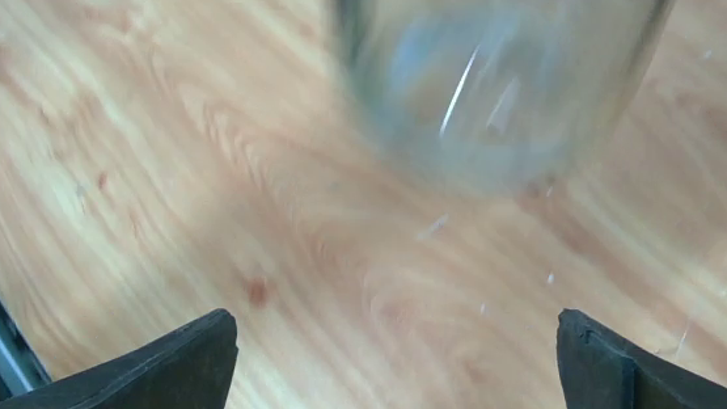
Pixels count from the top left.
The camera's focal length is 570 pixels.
Q: is it lined up with the bottle at (498,30) within 4.2 centimetres or not
Reply YES or NO.
A: NO
Q: Tell me the along-axis distance from the gripper's tips to the bottle at (498,30).
A: approximately 26.1 centimetres
